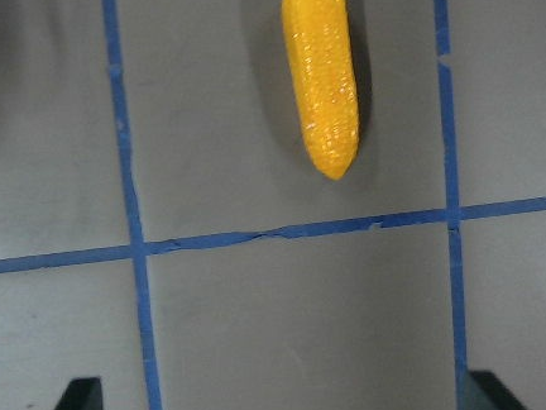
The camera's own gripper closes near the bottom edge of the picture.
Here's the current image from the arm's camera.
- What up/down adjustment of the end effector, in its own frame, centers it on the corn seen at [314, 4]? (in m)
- up: 0.147 metres
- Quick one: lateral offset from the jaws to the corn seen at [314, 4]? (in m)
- right: 0.039 metres
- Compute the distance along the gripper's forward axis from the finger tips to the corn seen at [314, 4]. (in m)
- about 0.231 metres
